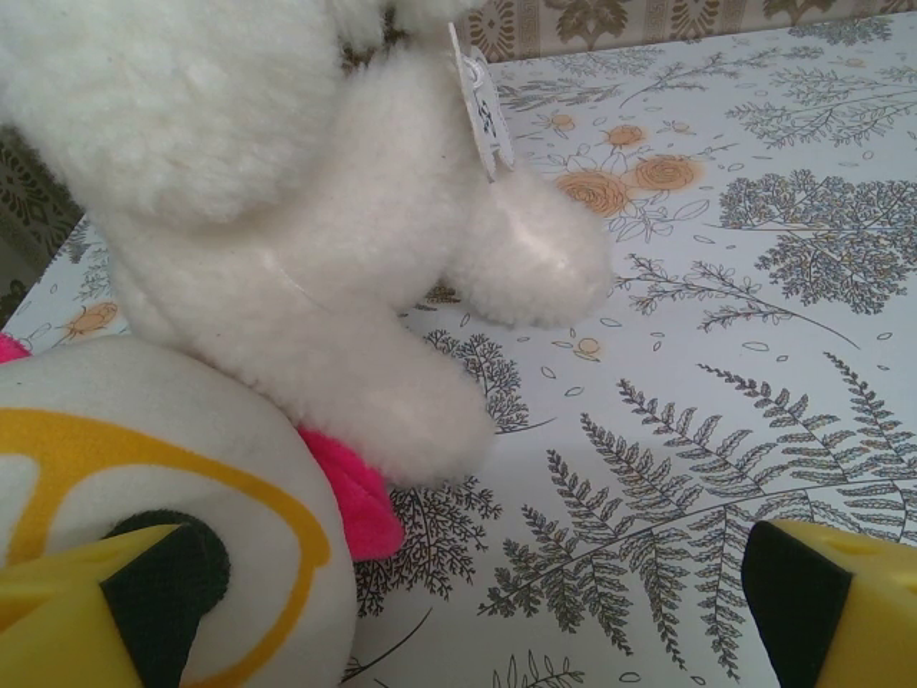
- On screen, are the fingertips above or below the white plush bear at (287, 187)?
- The fingertips appear below the white plush bear at (287, 187) in the shot.
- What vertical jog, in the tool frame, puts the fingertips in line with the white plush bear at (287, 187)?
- Move 5.2 cm up.
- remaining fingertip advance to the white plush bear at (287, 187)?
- Roughly 4.2 cm.
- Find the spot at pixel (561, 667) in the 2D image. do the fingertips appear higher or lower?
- The fingertips are higher in the 2D image.
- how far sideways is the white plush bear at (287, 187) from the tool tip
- Roughly 3.6 cm to the left for the white plush bear at (287, 187).
